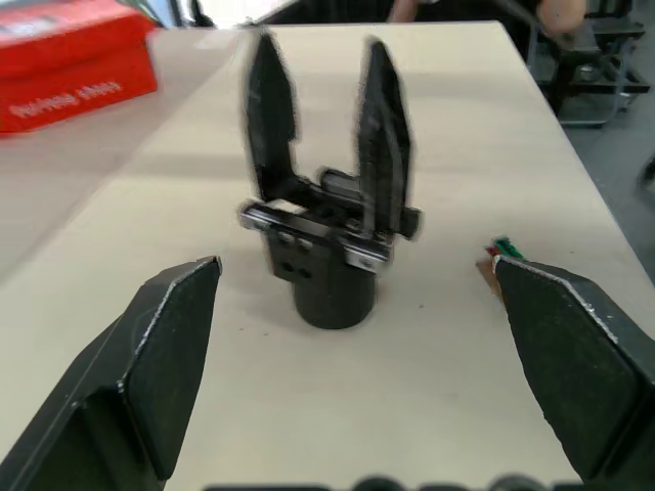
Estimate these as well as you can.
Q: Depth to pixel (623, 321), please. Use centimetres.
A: Roughly 6.6 centimetres.
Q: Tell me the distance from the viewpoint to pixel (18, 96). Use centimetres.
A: Roughly 41.0 centimetres.
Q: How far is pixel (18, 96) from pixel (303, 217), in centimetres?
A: Roughly 40.6 centimetres.
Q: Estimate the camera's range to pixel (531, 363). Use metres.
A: Roughly 0.085 metres.
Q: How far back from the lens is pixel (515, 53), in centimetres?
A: Roughly 50.0 centimetres.
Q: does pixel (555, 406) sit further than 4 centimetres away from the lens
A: Yes.
